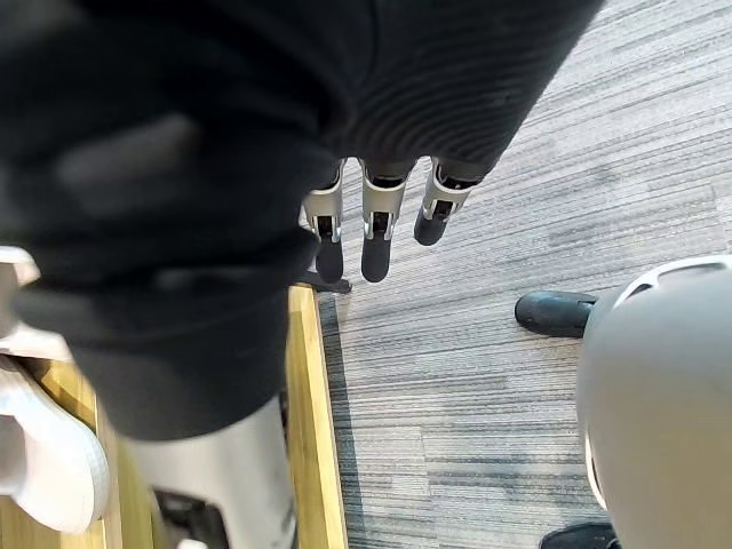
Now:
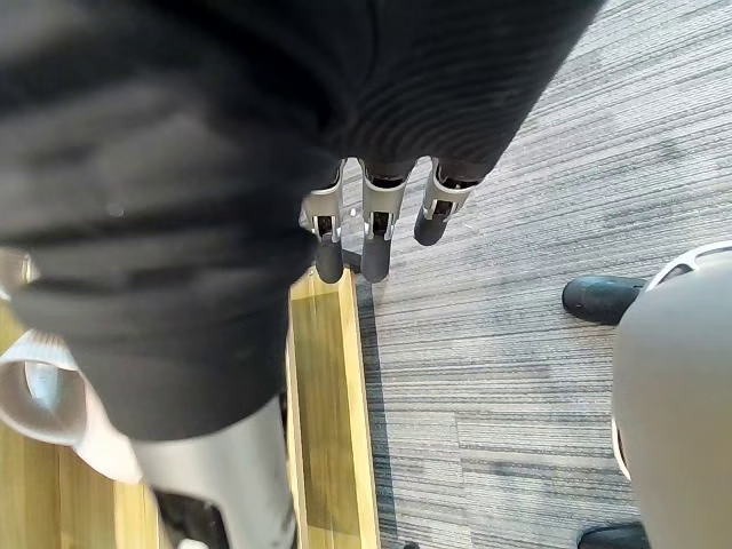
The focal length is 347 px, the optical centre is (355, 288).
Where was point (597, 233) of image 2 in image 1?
[544, 251]
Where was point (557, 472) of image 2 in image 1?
[518, 480]
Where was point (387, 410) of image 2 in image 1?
[354, 427]
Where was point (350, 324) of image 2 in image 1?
[314, 342]
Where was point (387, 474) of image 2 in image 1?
[356, 492]
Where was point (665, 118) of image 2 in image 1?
[600, 144]
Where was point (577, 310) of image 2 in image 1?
[528, 324]
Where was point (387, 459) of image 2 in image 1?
[355, 476]
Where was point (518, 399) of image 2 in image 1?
[479, 411]
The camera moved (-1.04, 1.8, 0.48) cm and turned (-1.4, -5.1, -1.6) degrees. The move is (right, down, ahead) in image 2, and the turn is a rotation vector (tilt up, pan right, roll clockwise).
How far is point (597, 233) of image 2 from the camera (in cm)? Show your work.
Match in image 1: (544, 251)
Lens distortion: small
Without the rotation = (544, 251) rotated by (1.4, 5.1, 1.6) degrees = (588, 246)
Shift in y = 246 − 233 = 13 px
Pixels from centre = 246 − 288 = -42 px
Depth = (focal length × move down − pixels from centre × move ahead) / shift = (347 × 1.8 − (-42) × 0.48) / 13 = (624.6 − (-20.16)) / 13 = 644.76 / 13 = 49.6 cm
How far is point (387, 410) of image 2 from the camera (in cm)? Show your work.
Match in image 1: (354, 427)
Lens distortion: small
Without the rotation = (354, 427) rotated by (1.4, 5.1, 1.6) degrees = (381, 418)
Shift in y = 418 − 410 = 8 px, too small to triangulate
Depth ≈ 68.0 cm
